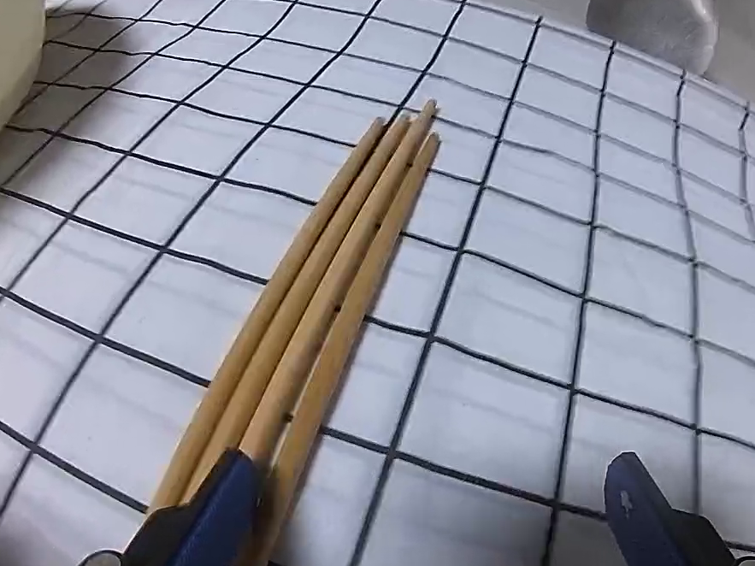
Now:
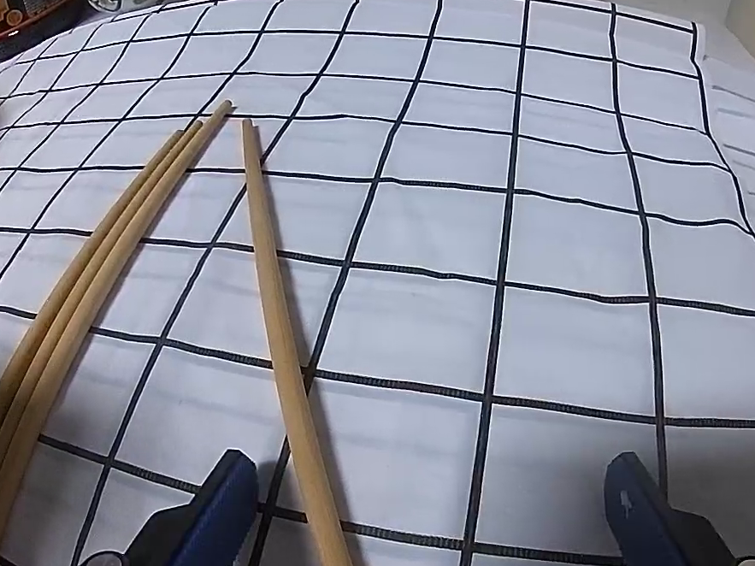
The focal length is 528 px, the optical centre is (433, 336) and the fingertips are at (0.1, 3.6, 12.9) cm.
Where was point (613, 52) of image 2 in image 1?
[743, 145]
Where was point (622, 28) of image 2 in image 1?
[751, 125]
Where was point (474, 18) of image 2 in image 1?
[638, 84]
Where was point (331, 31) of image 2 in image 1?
[514, 58]
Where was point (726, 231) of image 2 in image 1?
out of view
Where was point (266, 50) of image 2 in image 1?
[453, 57]
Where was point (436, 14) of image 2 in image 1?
[606, 70]
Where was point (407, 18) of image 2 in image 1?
[582, 66]
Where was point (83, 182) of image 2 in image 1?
[278, 142]
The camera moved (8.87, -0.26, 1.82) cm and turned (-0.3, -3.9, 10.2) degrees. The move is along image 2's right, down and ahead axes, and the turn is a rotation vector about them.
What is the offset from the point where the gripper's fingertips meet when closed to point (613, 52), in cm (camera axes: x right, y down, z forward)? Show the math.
In image 1: (743, 145)
Lens distortion: too large to triangulate
Depth by eye ~ 23.3 cm
Right of the camera ~ 9.3 cm
Down from the camera ~ -14.7 cm
From the fingertips = (right, down, depth) - fingertips = (9.3, -14.7, 23.3) - (0.1, 3.6, 12.9) = (9.2, -18.3, 10.4) cm
Between the fingers? no
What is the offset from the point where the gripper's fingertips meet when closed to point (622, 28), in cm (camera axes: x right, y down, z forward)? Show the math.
In image 1: (751, 125)
Lens distortion: too large to triangulate
Depth by eye ~ 23.5 cm
Right of the camera ~ 10.2 cm
Down from the camera ~ -16.6 cm
From the fingertips = (right, down, depth) - fingertips = (10.2, -16.6, 23.5) - (0.1, 3.6, 12.9) = (10.1, -20.2, 10.6) cm
Between the fingers? no
